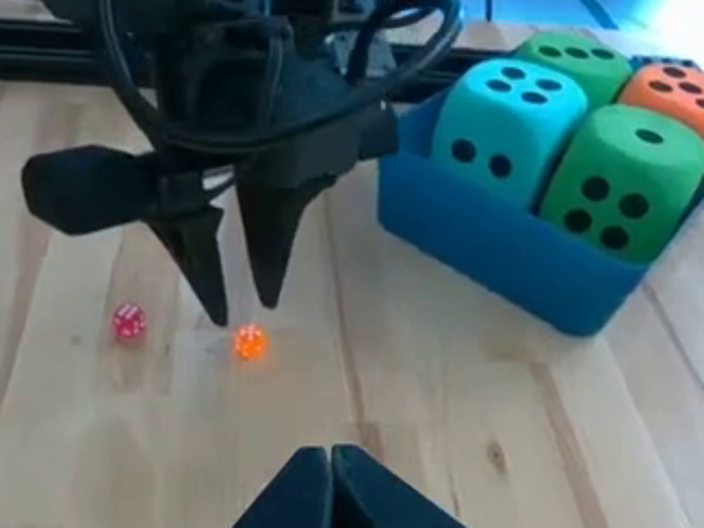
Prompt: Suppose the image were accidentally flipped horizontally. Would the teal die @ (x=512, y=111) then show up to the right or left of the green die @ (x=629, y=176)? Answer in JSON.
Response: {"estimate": "right"}

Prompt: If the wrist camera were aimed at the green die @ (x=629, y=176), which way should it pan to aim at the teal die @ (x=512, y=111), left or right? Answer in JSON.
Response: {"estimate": "left"}

